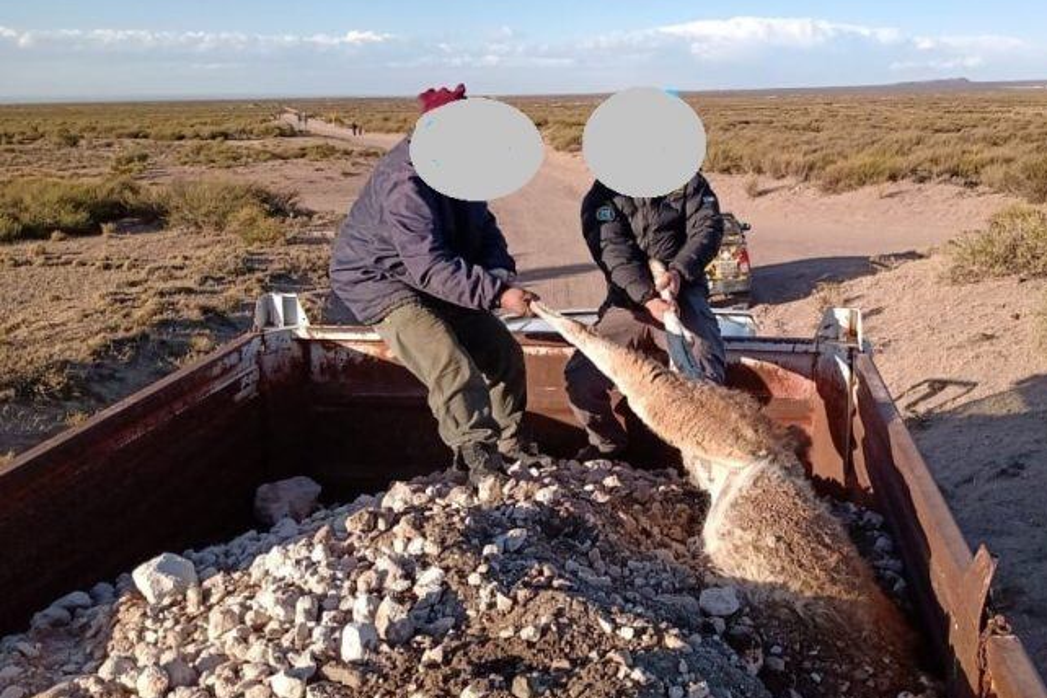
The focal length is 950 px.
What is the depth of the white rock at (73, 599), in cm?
273.6
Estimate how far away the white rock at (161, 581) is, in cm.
261.7
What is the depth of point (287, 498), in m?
3.805
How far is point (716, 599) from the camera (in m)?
2.459
